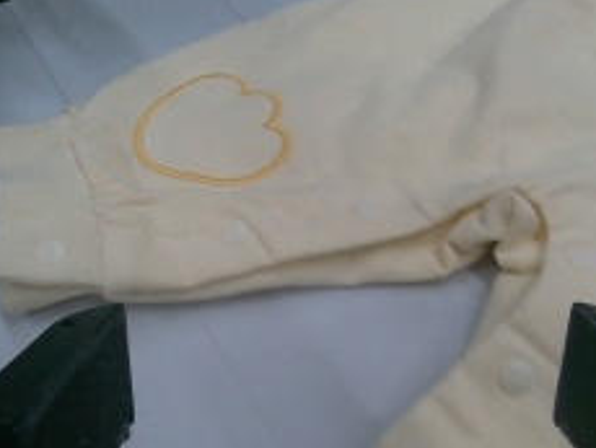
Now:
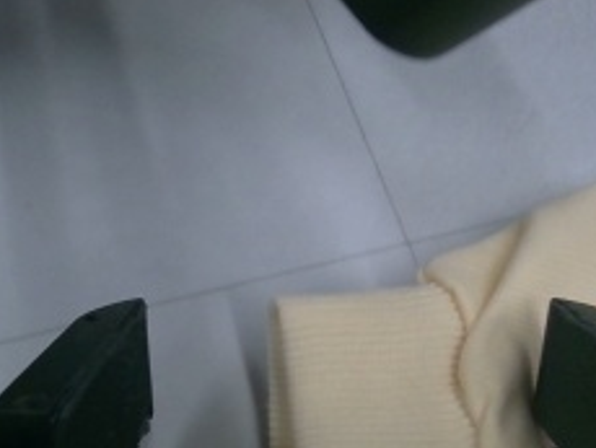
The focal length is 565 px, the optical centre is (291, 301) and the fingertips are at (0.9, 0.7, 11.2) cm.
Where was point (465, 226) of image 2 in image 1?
[96, 86]
